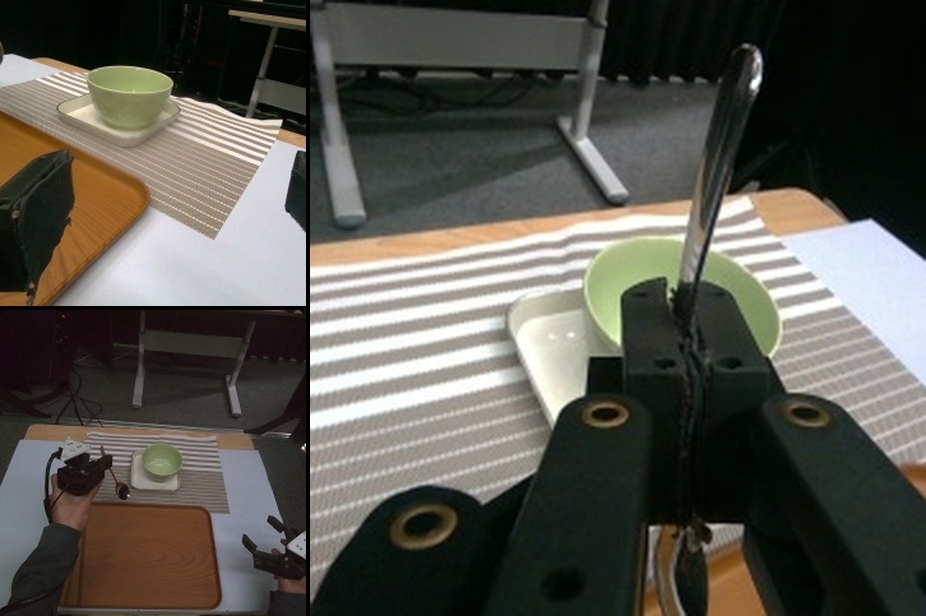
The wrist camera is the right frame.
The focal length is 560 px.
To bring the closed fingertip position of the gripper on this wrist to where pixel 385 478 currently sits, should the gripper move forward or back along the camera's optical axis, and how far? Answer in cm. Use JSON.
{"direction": "forward", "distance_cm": 17.1}

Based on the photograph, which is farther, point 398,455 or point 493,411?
point 493,411

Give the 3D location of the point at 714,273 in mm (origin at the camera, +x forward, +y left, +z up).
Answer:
(374, -65, 23)

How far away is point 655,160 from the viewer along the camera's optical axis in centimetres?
189.3

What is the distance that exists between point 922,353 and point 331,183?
1.42 meters

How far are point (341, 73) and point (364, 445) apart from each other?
6.412ft

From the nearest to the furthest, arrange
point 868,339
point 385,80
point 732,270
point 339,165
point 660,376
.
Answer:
point 660,376 < point 732,270 < point 868,339 < point 339,165 < point 385,80

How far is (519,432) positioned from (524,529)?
0.27 m

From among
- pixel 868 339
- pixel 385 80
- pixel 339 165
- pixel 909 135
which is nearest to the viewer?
pixel 868 339

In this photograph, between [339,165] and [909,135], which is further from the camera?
[339,165]

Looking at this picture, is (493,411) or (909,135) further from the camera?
(909,135)

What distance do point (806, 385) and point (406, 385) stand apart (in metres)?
0.27

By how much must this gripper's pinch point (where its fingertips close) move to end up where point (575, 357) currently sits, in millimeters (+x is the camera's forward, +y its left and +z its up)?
(254, 38, -25)

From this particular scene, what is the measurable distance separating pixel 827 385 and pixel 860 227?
254 mm

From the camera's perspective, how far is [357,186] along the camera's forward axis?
1432 millimetres

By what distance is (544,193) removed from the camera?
1.63 m

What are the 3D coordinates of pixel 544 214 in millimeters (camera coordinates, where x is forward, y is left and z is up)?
(1556, 204, 261)

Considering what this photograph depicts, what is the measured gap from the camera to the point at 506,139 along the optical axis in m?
1.81

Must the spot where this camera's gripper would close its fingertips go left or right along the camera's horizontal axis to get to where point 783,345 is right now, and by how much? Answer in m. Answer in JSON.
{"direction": "right", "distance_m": 0.115}

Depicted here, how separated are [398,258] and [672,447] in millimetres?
394

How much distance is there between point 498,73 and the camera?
6.993ft

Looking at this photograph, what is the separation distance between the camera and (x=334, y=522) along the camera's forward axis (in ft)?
0.87

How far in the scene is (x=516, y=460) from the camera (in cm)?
30.6

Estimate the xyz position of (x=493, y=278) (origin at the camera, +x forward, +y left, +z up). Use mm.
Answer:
(411, 92, 22)

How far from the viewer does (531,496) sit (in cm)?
5.8

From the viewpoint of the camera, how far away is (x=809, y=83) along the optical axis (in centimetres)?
140.4

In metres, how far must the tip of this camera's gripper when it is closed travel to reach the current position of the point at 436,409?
0.24
